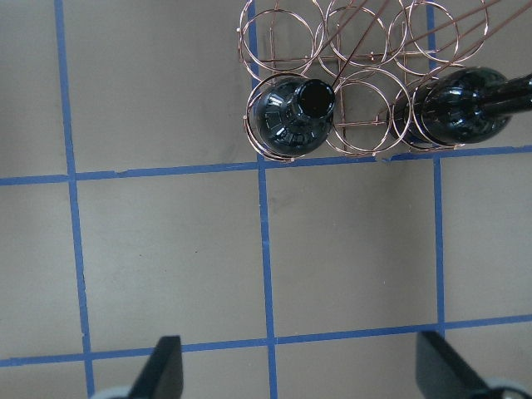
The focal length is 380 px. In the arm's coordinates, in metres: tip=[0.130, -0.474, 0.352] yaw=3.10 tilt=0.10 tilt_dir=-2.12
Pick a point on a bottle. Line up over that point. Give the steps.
Bottle: at (294, 108)
Where the gripper would land: (265, 240)
Error right in the picture ≈ 0.012 m
Error up in the picture ≈ 0.119 m
Picture right, in the arm's axes = (cos(yaw), sin(yaw)) = (cos(3.10), sin(3.10)) = (-0.999, 0.042)
Picture up, in the arm's axes = (-sin(yaw), cos(yaw)) = (-0.042, -0.999)
Move = error right · picture right + error up · picture up = 0.012 · (-0.999, 0.042) + 0.119 · (-0.042, -0.999) = (-0.017, -0.118) m
Target = tip + move = (0.130, -0.474) + (-0.017, -0.118) = (0.113, -0.592) m
Distance to move = √((-0.017)² + (-0.118)²) = 0.119 m
Already lined up (within 0.02 m)? 0.119 ≥ 0.02, so no
